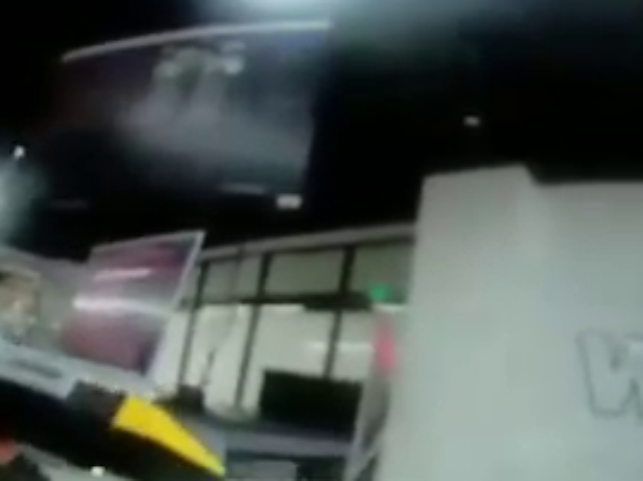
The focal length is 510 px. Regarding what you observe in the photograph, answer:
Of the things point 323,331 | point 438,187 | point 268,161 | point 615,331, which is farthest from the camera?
point 323,331

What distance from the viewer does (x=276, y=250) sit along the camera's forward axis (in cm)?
482.3

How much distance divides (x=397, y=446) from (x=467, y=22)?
2.424 m

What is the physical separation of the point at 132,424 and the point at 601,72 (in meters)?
2.787

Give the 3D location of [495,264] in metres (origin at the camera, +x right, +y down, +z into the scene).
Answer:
(1.075, 0.111, 3.006)

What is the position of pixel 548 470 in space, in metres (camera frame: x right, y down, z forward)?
(1.284, 1.187, 2.375)

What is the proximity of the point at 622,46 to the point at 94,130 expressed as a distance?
7.767ft

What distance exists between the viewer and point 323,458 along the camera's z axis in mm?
2617

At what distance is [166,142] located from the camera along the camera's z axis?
0.796 meters

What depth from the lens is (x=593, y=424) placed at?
7.722 ft

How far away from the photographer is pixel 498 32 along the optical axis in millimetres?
2325

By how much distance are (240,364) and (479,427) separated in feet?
8.272

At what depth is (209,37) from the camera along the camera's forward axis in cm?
84.7

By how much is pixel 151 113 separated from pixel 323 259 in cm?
366.7

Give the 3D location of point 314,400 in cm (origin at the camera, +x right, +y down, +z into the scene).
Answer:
(-4.0, 100.2, 305.6)

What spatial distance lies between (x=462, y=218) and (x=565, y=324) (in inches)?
37.21

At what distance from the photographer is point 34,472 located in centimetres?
43.7

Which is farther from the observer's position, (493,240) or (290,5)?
(493,240)

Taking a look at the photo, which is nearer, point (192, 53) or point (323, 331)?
point (192, 53)

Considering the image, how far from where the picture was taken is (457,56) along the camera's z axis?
2568mm

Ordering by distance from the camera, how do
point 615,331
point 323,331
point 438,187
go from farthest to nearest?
point 323,331 > point 438,187 > point 615,331

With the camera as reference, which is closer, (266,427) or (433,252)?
(266,427)

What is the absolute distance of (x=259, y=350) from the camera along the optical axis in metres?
4.488
